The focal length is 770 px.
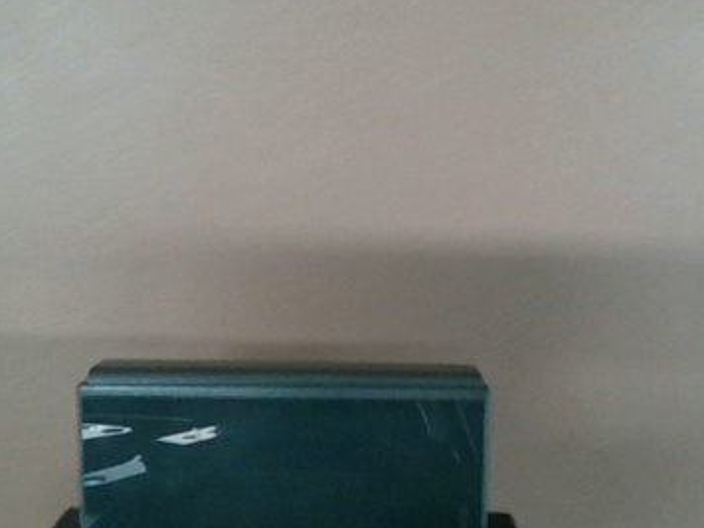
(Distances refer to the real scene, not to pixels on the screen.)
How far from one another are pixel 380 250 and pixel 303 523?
0.089 m

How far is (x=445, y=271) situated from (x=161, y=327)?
7.9cm

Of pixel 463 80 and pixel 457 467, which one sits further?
pixel 463 80

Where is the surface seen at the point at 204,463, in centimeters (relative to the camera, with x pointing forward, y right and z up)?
(13.5, -2.6, -3.5)

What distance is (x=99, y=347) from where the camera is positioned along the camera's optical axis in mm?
205

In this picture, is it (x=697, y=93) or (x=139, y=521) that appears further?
(x=697, y=93)

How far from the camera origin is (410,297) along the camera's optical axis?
0.211 meters

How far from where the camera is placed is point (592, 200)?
21.1cm

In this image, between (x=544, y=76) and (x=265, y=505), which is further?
(x=544, y=76)

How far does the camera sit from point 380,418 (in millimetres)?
136

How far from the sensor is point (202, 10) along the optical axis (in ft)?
0.644

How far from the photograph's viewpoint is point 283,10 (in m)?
0.198

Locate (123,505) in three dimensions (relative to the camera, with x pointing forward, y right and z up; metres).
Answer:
(0.135, -0.041, -0.043)

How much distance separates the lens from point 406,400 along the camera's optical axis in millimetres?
136

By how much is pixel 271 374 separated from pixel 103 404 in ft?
0.098

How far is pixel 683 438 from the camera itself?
223 millimetres

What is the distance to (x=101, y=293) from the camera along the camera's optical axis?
203mm

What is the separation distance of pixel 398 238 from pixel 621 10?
0.086 meters

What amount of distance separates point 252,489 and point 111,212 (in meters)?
0.096

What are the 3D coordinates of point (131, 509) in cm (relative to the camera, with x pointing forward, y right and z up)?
(13.5, -3.9, -4.4)

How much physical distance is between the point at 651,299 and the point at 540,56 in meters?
0.075
